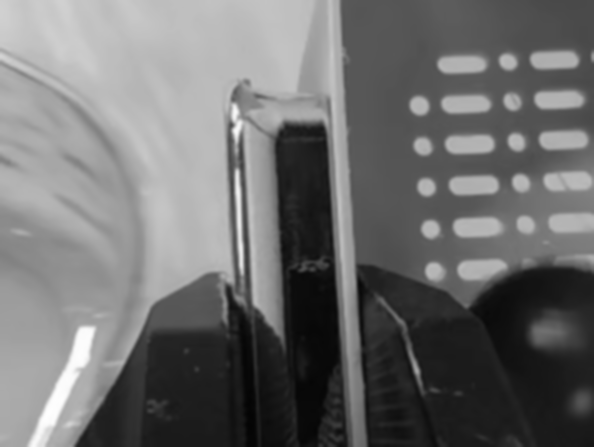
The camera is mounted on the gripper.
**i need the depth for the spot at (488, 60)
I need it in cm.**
Looks like 15.0 cm.

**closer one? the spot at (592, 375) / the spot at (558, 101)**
Should be the spot at (592, 375).

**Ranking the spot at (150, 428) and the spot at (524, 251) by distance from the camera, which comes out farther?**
The spot at (524, 251), I'd say.

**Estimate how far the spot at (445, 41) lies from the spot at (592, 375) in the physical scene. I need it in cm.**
5.9 cm

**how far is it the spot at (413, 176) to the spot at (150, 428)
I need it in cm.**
Close to 9.0 cm.

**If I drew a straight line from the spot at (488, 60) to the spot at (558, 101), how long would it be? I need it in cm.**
Close to 1.4 cm.

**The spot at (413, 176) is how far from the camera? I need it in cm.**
Its depth is about 14.6 cm.

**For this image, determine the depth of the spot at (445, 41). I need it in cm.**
I'd estimate 14.6 cm.

